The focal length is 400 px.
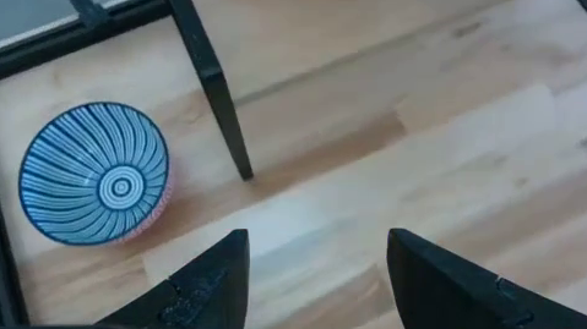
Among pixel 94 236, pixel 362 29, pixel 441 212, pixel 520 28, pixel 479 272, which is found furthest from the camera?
pixel 520 28

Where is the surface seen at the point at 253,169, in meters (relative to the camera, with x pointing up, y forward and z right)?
(-0.005, 0.375, -0.038)

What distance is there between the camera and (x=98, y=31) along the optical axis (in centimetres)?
40.7

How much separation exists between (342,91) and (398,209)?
13.0 centimetres

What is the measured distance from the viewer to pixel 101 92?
1.309ft

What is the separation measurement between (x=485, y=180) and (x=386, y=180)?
0.093m

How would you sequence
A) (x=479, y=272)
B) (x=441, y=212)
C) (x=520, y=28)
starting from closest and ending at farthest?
(x=479, y=272) < (x=441, y=212) < (x=520, y=28)

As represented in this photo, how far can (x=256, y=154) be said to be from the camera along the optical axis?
0.380 m

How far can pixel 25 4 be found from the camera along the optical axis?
41.5 cm

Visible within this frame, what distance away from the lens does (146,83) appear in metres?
0.403

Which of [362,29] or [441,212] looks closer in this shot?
[362,29]

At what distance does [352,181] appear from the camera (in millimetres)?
373

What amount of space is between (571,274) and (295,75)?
0.305 metres

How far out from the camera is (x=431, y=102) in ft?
1.313

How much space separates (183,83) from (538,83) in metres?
0.360

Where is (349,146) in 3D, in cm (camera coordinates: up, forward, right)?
(1.7, 38.4, 5.4)

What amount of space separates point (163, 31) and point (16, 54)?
0.483 feet

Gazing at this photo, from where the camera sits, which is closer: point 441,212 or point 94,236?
point 94,236

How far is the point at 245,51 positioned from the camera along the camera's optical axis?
23.9 centimetres

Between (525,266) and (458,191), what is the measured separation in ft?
0.278

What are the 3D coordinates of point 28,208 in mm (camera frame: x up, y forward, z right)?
(-34, 301, -207)

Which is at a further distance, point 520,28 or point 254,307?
point 520,28

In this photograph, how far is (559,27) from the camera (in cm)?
43.0
